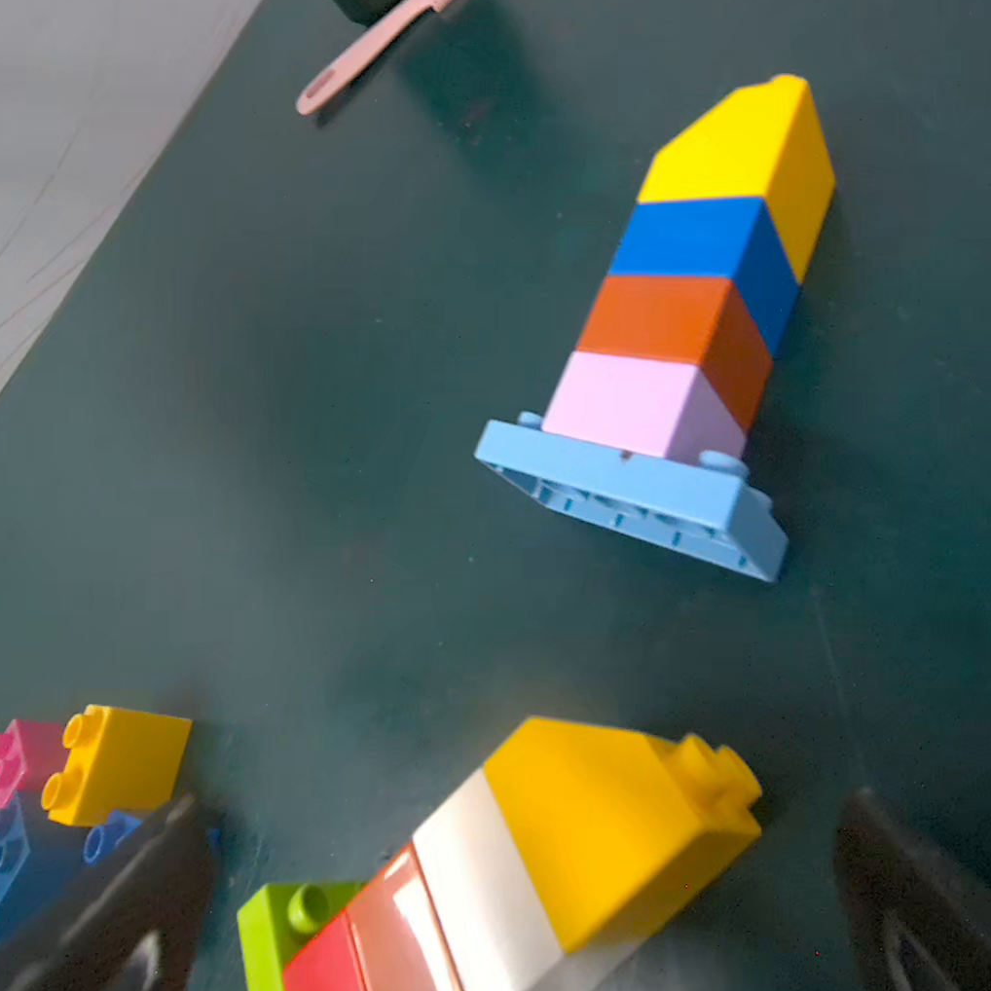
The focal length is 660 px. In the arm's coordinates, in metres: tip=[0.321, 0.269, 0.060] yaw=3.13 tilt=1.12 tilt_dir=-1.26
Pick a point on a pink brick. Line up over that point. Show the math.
Pink brick: pixel (645, 407)
Spot straight below the gripper: (551, 851)
Gap right in the image ≈ 0.023 m
Gap up in the image ≈ 0.075 m
Image right, in the arm's axes = (cos(yaw), sin(yaw)) = (cos(3.13), sin(3.13)) = (-1.000, 0.012)
Image up, in the arm's axes = (-sin(yaw), cos(yaw)) = (-0.012, -1.000)
Move = gap right · image right + gap up · image up = 0.023 · (-1.000, 0.012) + 0.075 · (-0.012, -1.000) = (-0.024, -0.075) m
Target = tip + move = (0.321, 0.269) + (-0.024, -0.075) = (0.297, 0.194) m
Distance to move = √((-0.024)² + (-0.075)²) = 0.079 m
Lined up before the move (within 0.02 m)? 0.079 ≥ 0.02, so no
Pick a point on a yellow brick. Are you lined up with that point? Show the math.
Yellow brick: pixel (626, 808)
Spot straight below the gripper: (551, 851)
Gap right in the image ≈ 0.013 m
Gap up in the image ≈ 0.005 m
Image right, in the arm's axes = (cos(yaw), sin(yaw)) = (cos(3.13), sin(3.13)) = (-1.000, 0.012)
Image up, in the arm's axes = (-sin(yaw), cos(yaw)) = (-0.012, -1.000)
Move = gap right · image right + gap up · image up = 0.013 · (-1.000, 0.012) + 0.005 · (-0.012, -1.000) = (-0.013, -0.005) m
Target = tip + move = (0.321, 0.269) + (-0.013, -0.005) = (0.308, 0.264) m
Distance to move = √((-0.013)² + (-0.005)²) = 0.014 m
Lined up (within 0.02 m)? 0.014 < 0.02, so yes
